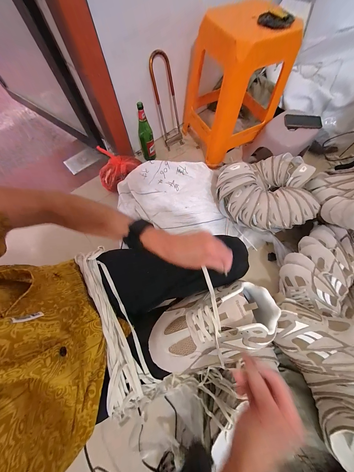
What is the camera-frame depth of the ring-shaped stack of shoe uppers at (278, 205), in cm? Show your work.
Edge pixels: (218, 200), (317, 201)
Actual span parallel to the image plane ≈ 41.6 cm
Span in pixels = √((317 - 218)² + (201 - 200)²) = 99 px
Focal length ≈ 160 px
Depth = focal length · actual span / span in pixels = 160 · 41.6 / 99 = 67.2 cm
